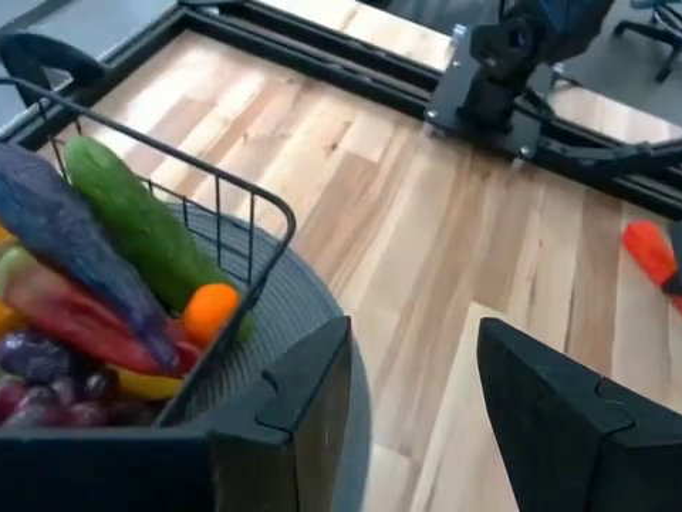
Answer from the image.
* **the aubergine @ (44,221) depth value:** 0.26m
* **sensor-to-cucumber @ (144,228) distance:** 0.30m
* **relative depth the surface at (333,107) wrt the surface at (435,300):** 0.12m
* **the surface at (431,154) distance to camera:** 0.49m
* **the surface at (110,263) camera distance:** 0.26m
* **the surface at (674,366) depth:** 0.38m
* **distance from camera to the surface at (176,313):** 0.32m
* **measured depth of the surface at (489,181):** 0.48m
